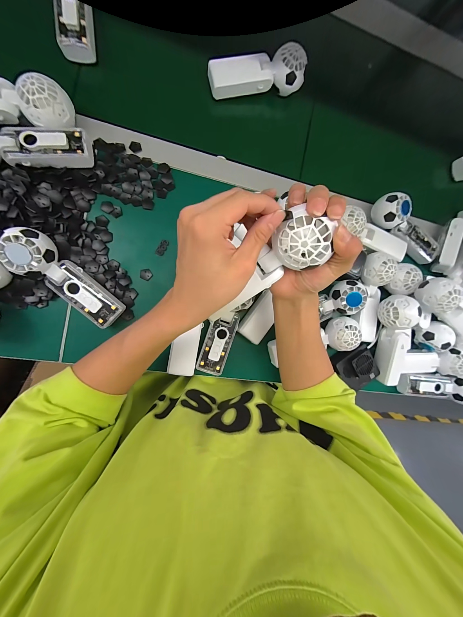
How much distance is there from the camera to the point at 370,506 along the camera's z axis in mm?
194

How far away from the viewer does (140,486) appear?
179 millimetres

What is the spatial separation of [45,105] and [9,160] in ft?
0.291

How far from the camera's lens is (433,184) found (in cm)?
54.4

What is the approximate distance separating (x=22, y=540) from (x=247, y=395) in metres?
0.245

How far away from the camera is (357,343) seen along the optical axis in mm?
386

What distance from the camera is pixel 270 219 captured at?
0.621 feet

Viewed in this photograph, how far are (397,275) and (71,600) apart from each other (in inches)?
21.90

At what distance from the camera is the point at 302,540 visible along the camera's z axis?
0.156 m

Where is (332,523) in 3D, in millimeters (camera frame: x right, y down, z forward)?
(79, 169, 171)

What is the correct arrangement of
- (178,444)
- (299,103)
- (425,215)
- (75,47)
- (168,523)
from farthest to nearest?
(425,215) → (299,103) → (75,47) → (178,444) → (168,523)

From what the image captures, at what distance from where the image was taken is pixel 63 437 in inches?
8.84

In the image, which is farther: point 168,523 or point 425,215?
point 425,215

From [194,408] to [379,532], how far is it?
0.210 meters

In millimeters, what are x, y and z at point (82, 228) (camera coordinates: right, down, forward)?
(-234, -127, 344)

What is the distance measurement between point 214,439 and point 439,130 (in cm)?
102.5

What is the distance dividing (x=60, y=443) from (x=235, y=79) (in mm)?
573

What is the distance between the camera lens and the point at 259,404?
1.019ft

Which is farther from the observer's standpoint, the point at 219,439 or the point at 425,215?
the point at 425,215

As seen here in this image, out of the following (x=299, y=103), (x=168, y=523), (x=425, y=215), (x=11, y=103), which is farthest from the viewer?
(x=425, y=215)

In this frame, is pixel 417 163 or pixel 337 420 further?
pixel 417 163

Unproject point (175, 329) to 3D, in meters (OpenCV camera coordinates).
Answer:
(-0.056, 0.021, 0.216)

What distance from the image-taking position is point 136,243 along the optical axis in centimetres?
36.6
